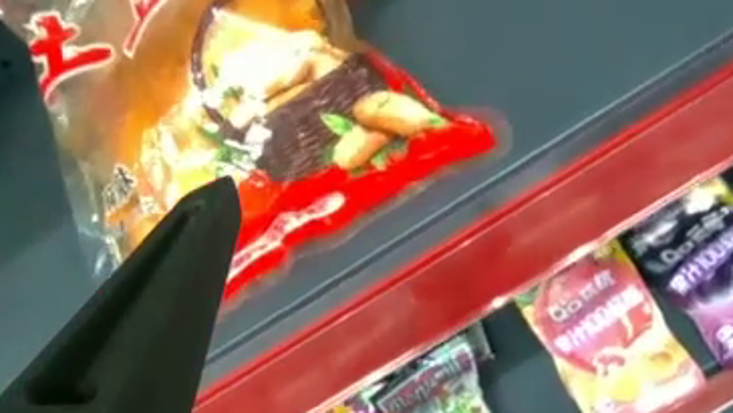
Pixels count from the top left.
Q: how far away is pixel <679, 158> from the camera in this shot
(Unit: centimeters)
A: roughly 25 cm
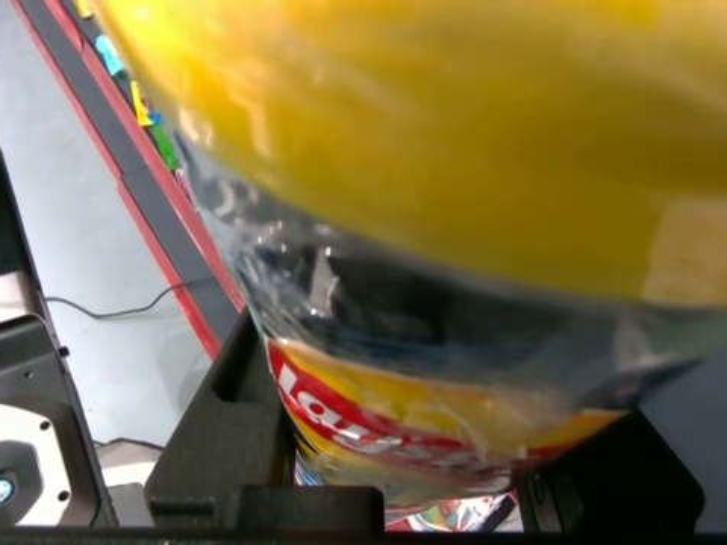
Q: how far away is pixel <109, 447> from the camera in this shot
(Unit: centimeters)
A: roughly 106 cm
